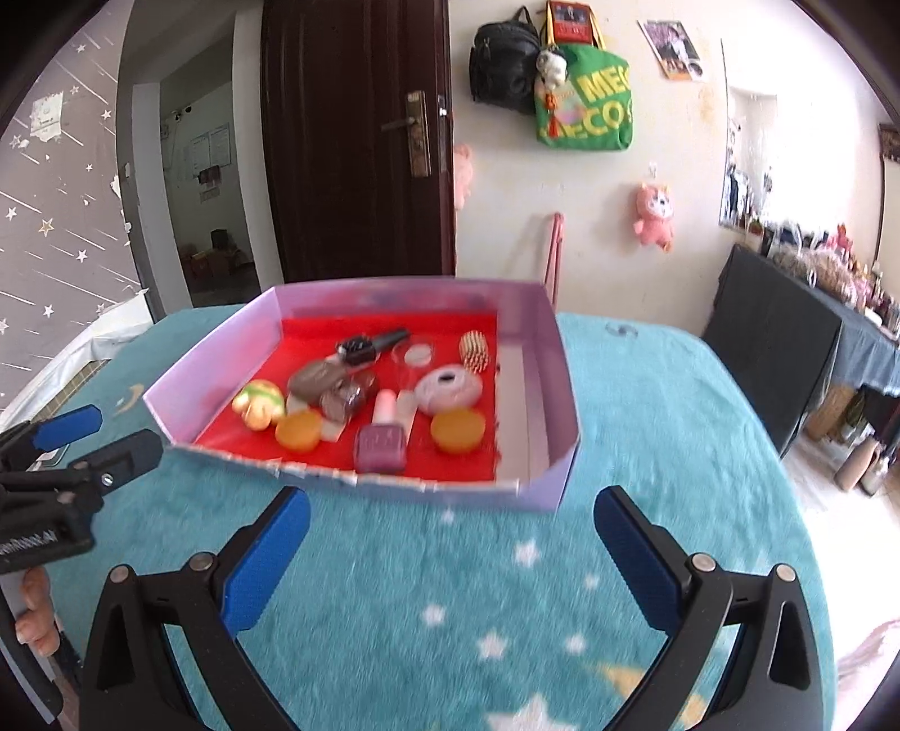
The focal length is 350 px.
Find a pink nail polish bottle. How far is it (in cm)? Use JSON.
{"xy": [379, 450], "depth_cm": 21.9}
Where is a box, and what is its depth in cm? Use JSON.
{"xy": [535, 402], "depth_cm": 28.4}
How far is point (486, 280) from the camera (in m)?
0.33
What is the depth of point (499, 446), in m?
0.25
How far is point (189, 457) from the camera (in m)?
0.23
